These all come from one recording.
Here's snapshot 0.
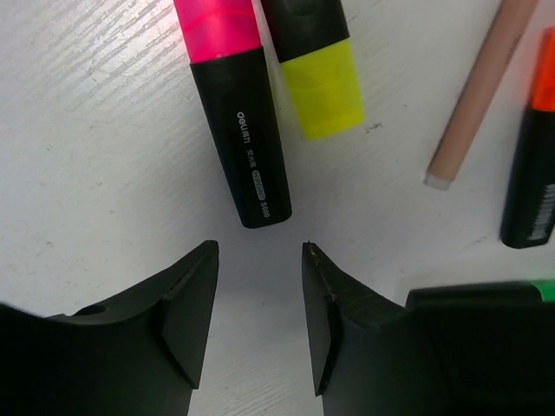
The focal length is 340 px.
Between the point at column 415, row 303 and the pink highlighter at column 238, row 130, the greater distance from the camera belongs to the point at column 415, row 303.
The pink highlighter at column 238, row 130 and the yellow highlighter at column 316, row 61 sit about 4 centimetres from each other.
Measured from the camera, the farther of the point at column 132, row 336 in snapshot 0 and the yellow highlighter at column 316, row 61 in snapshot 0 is the yellow highlighter at column 316, row 61 in snapshot 0.
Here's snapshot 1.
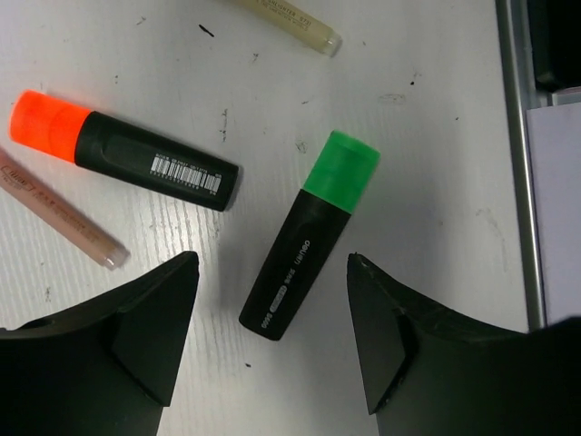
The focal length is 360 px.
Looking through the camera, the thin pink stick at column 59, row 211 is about 17 centimetres away.
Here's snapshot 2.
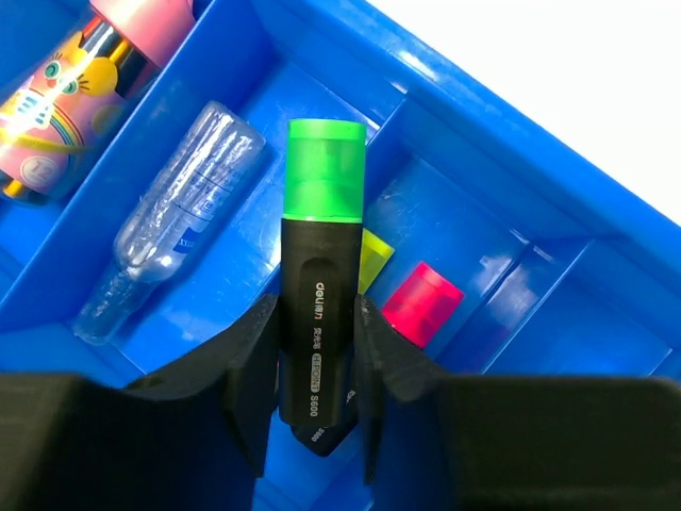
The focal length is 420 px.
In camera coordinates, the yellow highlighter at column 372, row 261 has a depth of 19 centimetres.
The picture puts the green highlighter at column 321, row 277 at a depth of 13 centimetres.
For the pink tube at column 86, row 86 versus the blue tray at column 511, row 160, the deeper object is the pink tube.
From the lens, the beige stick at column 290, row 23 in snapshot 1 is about 17 centimetres away.
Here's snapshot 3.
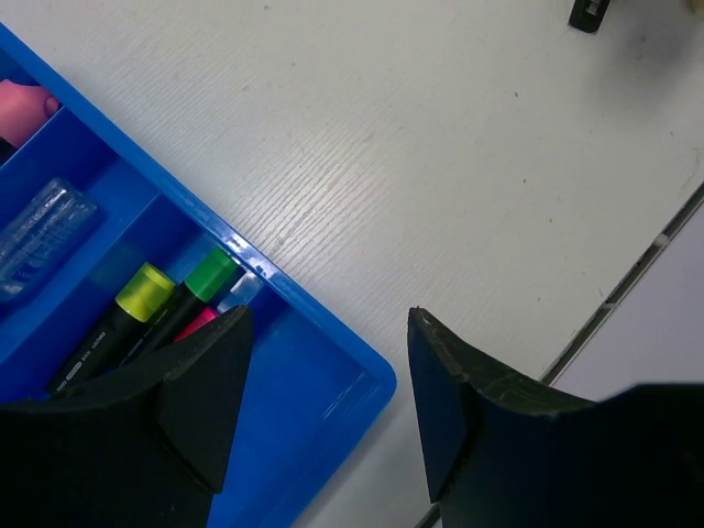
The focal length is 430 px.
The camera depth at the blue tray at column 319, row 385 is 30 centimetres.
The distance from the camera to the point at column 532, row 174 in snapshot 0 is 16 centimetres.
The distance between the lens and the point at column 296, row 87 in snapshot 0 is 13 centimetres.
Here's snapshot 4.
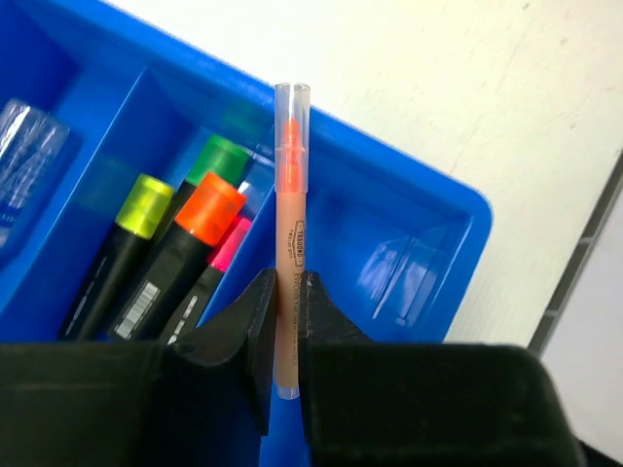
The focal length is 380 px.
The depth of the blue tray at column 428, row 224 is 20 centimetres.
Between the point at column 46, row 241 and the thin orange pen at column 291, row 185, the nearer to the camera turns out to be the thin orange pen at column 291, row 185.
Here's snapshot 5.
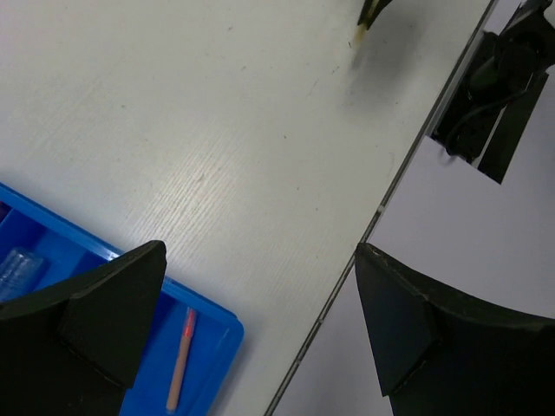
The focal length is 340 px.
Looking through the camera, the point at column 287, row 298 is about 41 centimetres away.
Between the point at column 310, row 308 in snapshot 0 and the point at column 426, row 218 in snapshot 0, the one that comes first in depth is the point at column 310, row 308 in snapshot 0.
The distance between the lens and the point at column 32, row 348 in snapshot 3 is 25 centimetres.
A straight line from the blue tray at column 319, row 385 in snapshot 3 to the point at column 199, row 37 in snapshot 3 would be 28 centimetres long.
